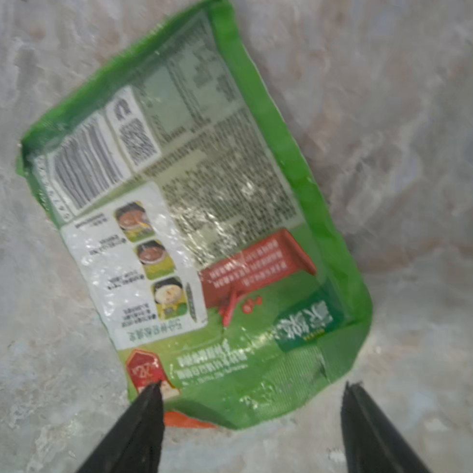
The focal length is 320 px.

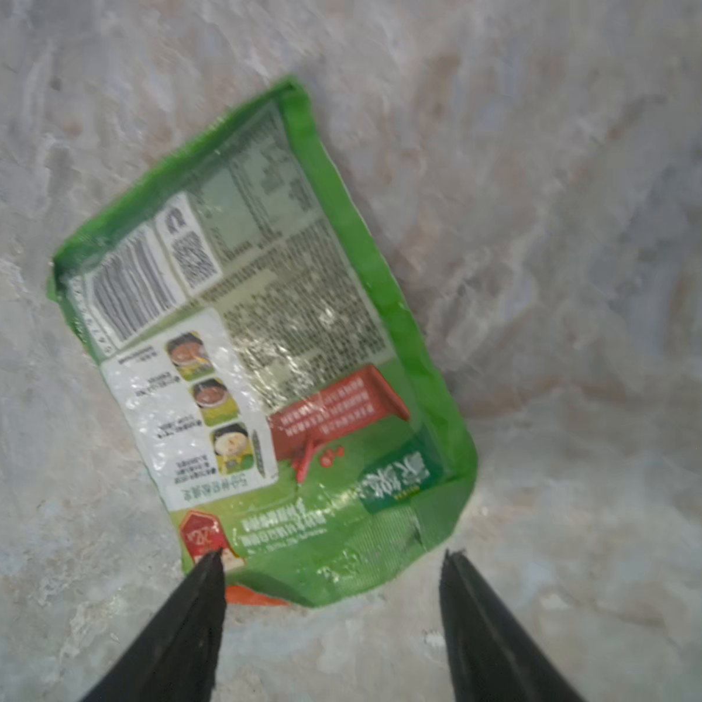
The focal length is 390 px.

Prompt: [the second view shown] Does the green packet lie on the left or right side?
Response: left

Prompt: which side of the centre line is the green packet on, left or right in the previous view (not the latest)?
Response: left

